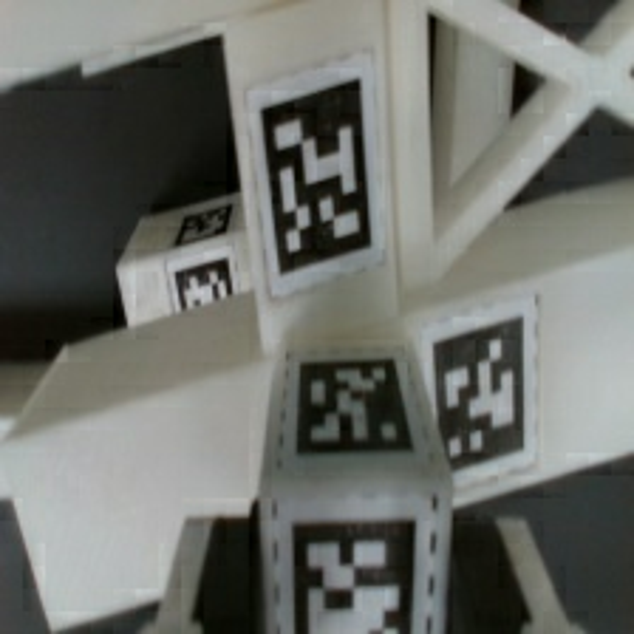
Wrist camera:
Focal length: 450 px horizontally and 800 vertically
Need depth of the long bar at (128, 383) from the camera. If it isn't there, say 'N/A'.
The depth is 11 cm.
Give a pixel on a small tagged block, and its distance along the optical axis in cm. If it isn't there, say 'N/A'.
(199, 270), 18 cm
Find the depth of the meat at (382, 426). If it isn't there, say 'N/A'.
N/A
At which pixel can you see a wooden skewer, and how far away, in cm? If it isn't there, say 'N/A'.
N/A
